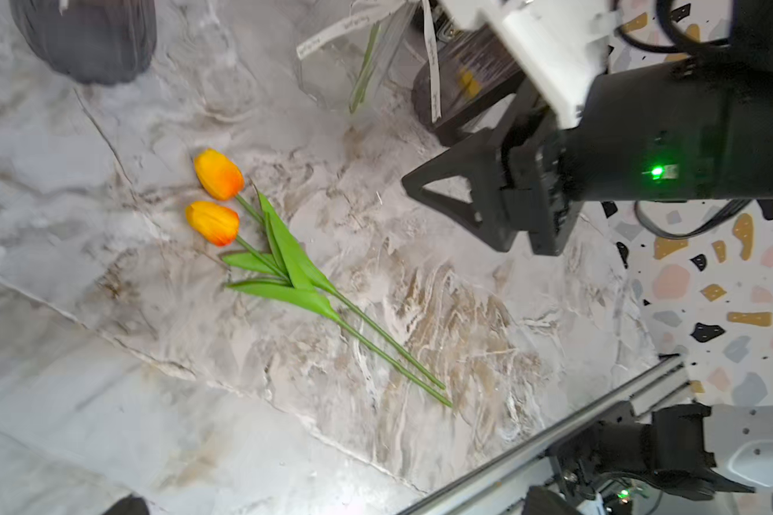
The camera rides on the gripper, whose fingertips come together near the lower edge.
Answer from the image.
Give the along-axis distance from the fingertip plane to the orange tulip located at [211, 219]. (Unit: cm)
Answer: 25.5
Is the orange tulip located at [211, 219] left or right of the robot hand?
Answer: left
